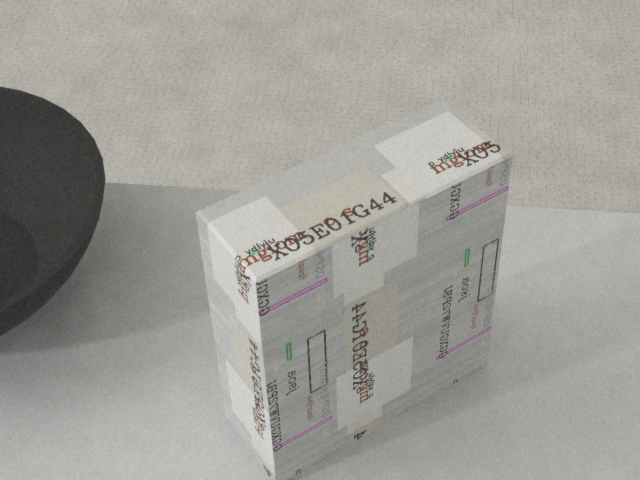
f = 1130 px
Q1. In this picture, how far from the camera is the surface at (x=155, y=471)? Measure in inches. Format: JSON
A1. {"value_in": 12.8}

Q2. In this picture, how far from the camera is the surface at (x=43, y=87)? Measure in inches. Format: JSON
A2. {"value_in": 64.1}

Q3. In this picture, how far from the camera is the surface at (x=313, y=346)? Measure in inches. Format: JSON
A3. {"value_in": 11.4}

